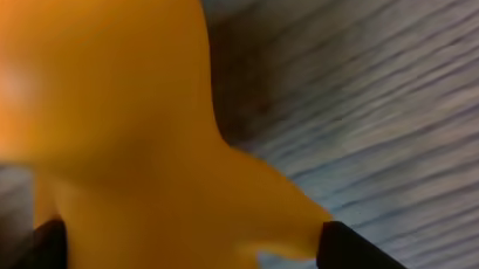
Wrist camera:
How far to the left or right of where the gripper is pointing is the orange plush animal at pixel (42, 40)? (in millimetres) Roughly is fine. Tell me briefly. 22 mm to the left or so.
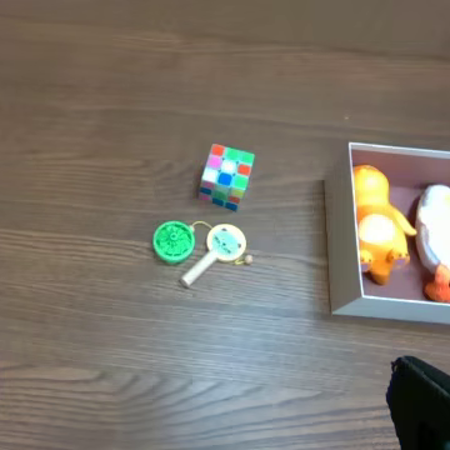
How far to the left or right of where the gripper is pointing is the green round toy at pixel (174, 236)? (in millimetres) Roughly is fine. Tell me briefly. 26 mm to the left or so.
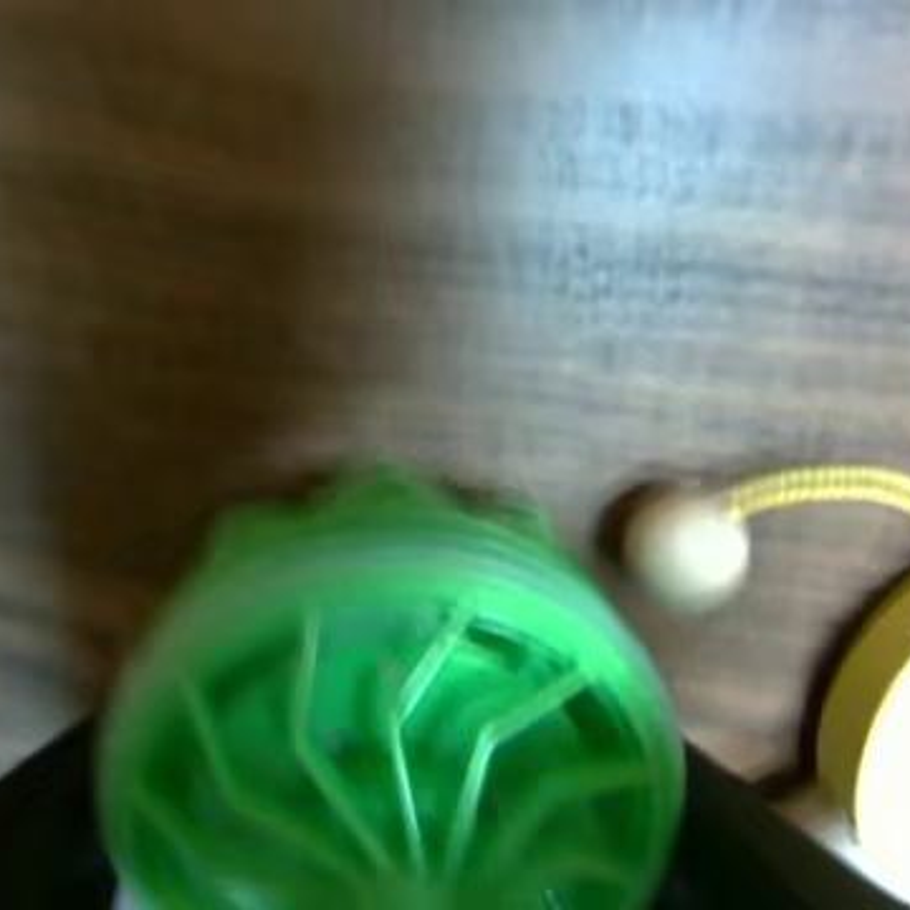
How far to the left or right of where the gripper is pointing is the green round toy at pixel (390, 744)? (in millimetres) Roughly is fine. Tell me briefly. 2 mm to the right or so.
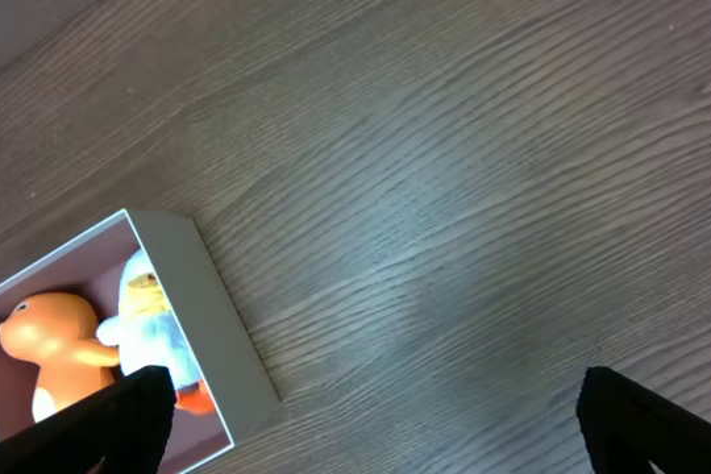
How far to the left or right of where the gripper is pointing is the orange plush animal at pixel (46, 333)? (in millimetres) Roughly is fine. Tell me briefly. 275 mm to the left or so.
